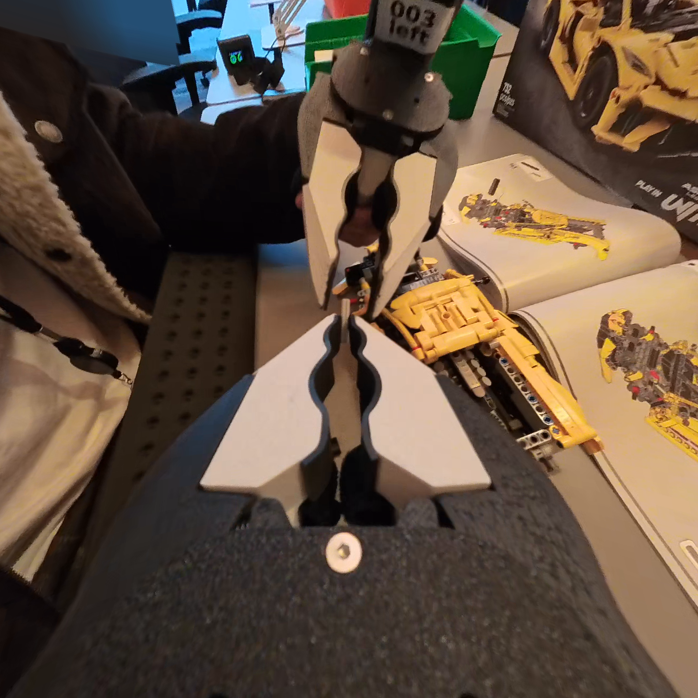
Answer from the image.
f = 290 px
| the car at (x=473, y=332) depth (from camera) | 21cm. |
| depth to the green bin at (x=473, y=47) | 43cm. |
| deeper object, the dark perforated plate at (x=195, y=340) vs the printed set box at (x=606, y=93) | The printed set box. |
